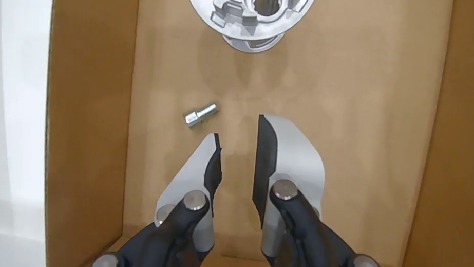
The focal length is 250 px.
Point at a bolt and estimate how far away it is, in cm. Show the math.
Position in the image: (201, 116)
Edges: (185, 122), (217, 106)
Size in pixels = sqrt((217 - 185)^2 + (122 - 106)^2) = 36 px
True size ≈ 2.3 cm
Distance = focal length * true size / size in pixels = 250 * 2.3 / 36 = 16.0 cm
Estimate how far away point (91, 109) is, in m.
0.132
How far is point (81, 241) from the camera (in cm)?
13.6
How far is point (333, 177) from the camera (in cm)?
17.7
